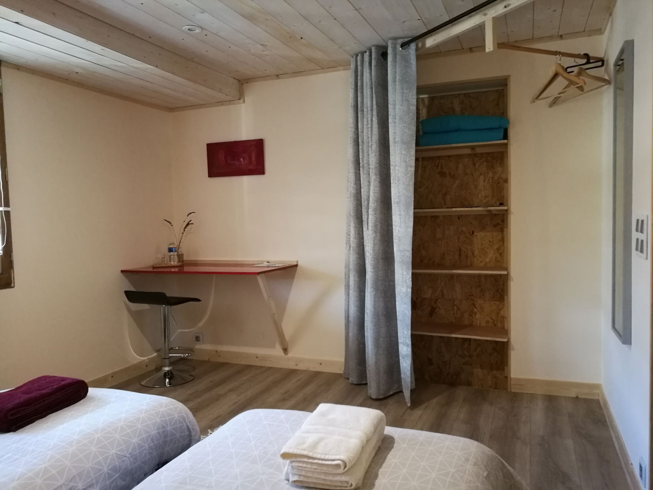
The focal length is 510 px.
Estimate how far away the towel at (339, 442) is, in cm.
141.2
